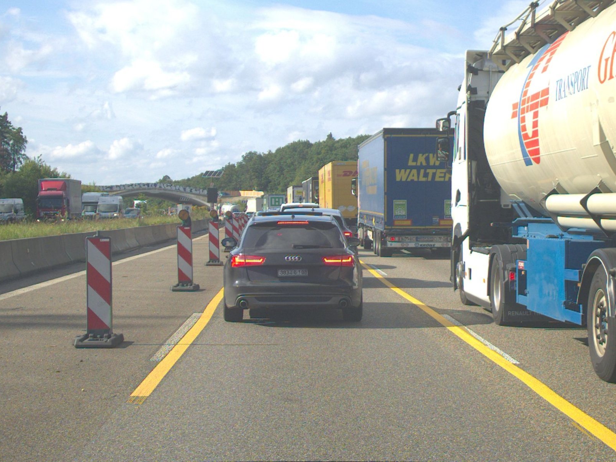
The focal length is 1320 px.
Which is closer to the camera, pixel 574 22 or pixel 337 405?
pixel 337 405

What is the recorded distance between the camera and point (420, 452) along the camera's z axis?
8.38 meters

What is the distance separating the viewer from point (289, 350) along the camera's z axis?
1421 centimetres

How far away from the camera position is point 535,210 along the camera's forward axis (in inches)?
697

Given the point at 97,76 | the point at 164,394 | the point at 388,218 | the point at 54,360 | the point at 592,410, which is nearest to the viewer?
the point at 592,410

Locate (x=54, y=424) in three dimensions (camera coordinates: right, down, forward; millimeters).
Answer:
(-1786, 1358, 9311)

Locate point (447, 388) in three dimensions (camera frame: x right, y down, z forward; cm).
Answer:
(120, 135, 1135)

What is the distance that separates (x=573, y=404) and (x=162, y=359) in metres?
4.63

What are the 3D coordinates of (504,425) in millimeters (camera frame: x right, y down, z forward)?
(1394, 1369, 9364)

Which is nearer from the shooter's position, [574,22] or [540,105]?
[574,22]

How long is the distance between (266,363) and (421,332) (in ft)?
12.9

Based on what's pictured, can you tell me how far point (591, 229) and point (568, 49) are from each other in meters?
2.34

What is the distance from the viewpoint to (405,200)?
40211 millimetres

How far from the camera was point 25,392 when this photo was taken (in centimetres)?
1085

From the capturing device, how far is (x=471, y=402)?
34.5ft

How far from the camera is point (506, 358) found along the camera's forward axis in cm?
1351

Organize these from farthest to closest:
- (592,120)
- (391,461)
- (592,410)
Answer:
(592,120) > (592,410) > (391,461)

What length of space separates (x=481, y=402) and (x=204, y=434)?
259cm

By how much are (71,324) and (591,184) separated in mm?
7365

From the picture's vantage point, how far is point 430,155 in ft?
132

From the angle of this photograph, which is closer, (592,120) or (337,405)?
(337,405)

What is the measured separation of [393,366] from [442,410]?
2.88 m

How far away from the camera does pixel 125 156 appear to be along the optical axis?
48.1 feet
